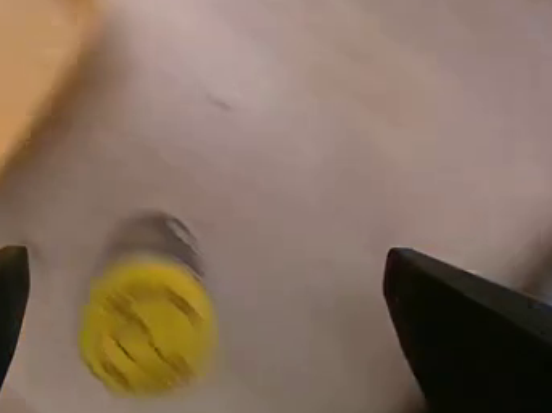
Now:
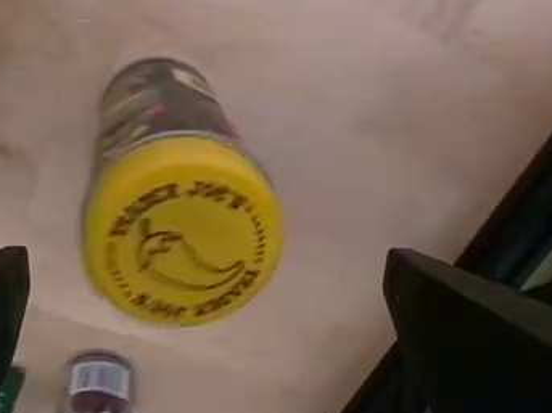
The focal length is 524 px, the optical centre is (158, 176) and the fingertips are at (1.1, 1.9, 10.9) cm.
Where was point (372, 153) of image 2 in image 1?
[313, 338]
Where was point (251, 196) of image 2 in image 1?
[198, 308]
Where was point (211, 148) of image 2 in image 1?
[181, 270]
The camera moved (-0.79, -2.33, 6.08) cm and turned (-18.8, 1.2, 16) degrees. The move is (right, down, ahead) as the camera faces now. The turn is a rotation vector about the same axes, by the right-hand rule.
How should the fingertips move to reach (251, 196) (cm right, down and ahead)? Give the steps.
Match in image 1: (198, 308)
Lens distortion: small
Without the rotation = (198, 308) rotated by (18.8, -1.2, -16) degrees = (196, 121)
Parallax in y = 121 - 196 = -75 px
Pixels from centre = 121 - 176 = -55 px
Depth = (focal length * move down - pixels from centre * move ahead) / parallax = (524 * (-2.33) - (-55) * 6.08) / (-75) = (-1220.92 - (-334.4)) / (-75) = -886.52 / (-75) = 11.8 cm
Right of the camera = (x - centre x) * depth / focal length = (251 - 158) * 11.8 / 524 = 2.1 cm
Down from the camera = (y - centre y) * depth / focal length = (196 - 176) * 11.8 / 524 = 0.5 cm
Offset = (right, down, depth) - fingertips = (2.1, 0.5, 11.8) - (1.1, 1.9, 10.9) = (1.0, -1.4, 0.9) cm
Between the fingers? maybe
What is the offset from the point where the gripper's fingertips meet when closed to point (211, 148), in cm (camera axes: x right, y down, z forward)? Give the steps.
Match in image 1: (181, 270)
Lens distortion: small
Without the rotation = (181, 270) rotated by (18.8, -1.2, -16) degrees = (171, 90)
Parallax in y = 90 - 148 = -58 px
Pixels from centre = 90 - 176 = -86 px
Depth = (focal length * move down - pixels from centre * move ahead) / parallax = (524 * (-2.33) - (-86) * 6.08) / (-58) = (-1220.92 - (-522.88)) / (-58) = -698.04 / (-58) = 12.0 cm
Right of the camera = (x - centre x) * depth / focal length = (211 - 158) * 12.0 / 524 = 1.2 cm
Down from the camera = (y - centre y) * depth / focal length = (148 - 176) * 12.0 / 524 = -0.6 cm
Offset = (right, down, depth) - fingertips = (1.2, -0.6, 12.0) - (1.1, 1.9, 10.9) = (0.1, -2.5, 1.1) cm
Between the fingers? no
